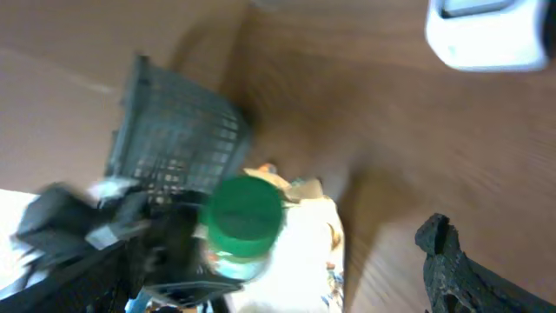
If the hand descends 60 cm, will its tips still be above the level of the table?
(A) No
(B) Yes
(A) No
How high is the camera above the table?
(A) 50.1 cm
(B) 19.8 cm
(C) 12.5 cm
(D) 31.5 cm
(D) 31.5 cm
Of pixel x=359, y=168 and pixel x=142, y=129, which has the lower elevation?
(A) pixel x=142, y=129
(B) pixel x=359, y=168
(B) pixel x=359, y=168
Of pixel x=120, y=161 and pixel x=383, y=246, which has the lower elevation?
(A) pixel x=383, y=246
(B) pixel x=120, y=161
(A) pixel x=383, y=246
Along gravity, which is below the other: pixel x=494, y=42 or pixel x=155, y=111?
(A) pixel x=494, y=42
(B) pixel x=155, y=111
(A) pixel x=494, y=42
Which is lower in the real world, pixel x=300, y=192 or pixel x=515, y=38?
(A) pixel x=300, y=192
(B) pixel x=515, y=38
(B) pixel x=515, y=38
